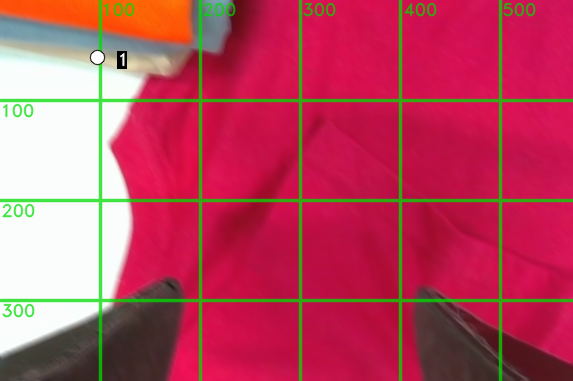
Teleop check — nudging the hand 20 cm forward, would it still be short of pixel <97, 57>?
No.
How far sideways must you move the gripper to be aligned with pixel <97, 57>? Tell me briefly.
To be in line with pixel <97, 57>, the fingertips should slide 8.0 cm left.
